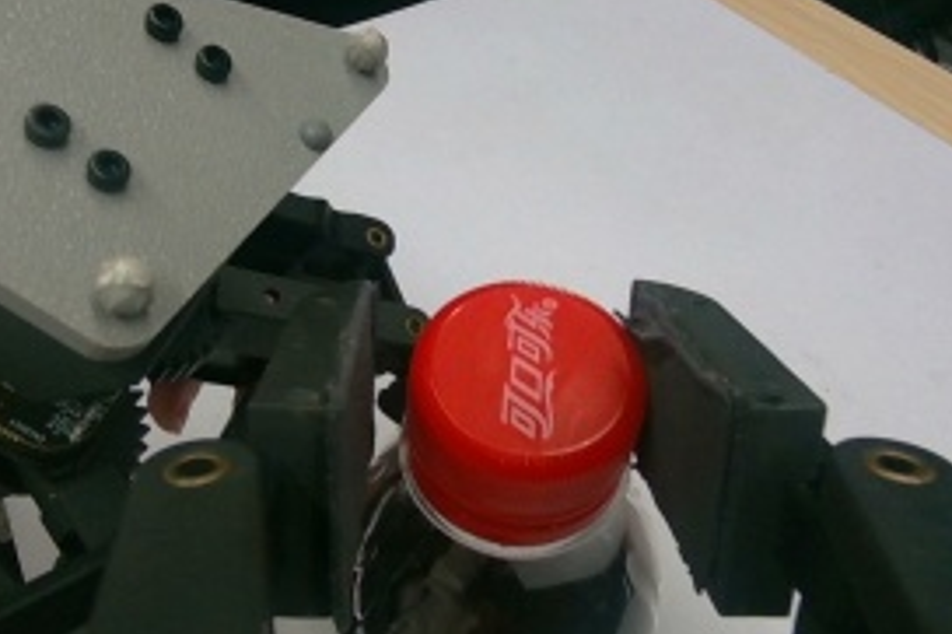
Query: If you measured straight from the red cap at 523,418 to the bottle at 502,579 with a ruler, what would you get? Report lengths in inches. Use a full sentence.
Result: The direct distance between the red cap at 523,418 and the bottle at 502,579 works out to 1.2 inches.
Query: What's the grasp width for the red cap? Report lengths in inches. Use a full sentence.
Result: The width across the red cap works out to 1.3 inches.
